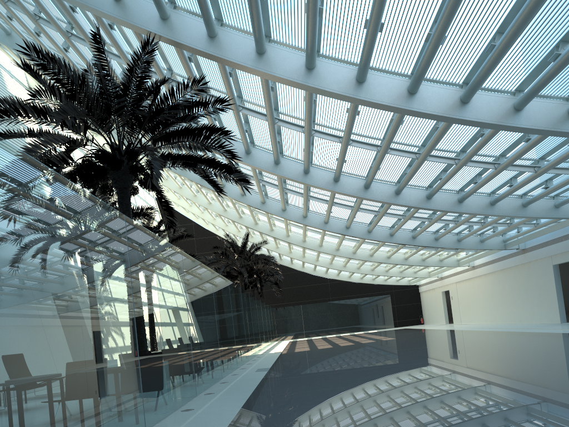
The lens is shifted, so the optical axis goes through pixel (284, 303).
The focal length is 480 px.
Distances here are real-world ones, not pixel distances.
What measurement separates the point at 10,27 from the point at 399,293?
31417mm

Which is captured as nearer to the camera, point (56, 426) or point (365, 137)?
point (56, 426)

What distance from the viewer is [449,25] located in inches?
267

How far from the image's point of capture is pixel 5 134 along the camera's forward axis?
30.9 ft

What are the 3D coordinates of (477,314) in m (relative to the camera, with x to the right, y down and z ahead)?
(10.83, 0.60, 27.18)

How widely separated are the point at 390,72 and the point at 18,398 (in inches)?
327

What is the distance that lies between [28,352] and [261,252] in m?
36.1

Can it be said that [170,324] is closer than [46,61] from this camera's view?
Yes

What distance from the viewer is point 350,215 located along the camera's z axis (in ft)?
61.6

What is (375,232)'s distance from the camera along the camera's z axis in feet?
68.4

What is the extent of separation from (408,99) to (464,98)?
97cm

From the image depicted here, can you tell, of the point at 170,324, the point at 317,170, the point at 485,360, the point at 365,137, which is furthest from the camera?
the point at 317,170

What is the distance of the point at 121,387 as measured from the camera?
5220mm

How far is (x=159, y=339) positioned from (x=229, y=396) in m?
2.07

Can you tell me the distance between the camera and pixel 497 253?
23.5 metres

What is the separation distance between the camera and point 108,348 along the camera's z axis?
196 inches

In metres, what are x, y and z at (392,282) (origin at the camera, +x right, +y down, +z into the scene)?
(8.67, -1.68, 38.88)

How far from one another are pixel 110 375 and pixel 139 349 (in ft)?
3.21

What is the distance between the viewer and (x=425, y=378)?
26.2 ft

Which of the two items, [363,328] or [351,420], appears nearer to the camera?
[351,420]

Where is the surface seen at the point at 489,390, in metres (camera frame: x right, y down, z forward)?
(2.64, 1.11, 6.22)

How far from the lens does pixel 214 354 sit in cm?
1081

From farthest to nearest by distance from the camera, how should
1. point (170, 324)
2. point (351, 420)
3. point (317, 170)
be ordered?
point (317, 170)
point (170, 324)
point (351, 420)
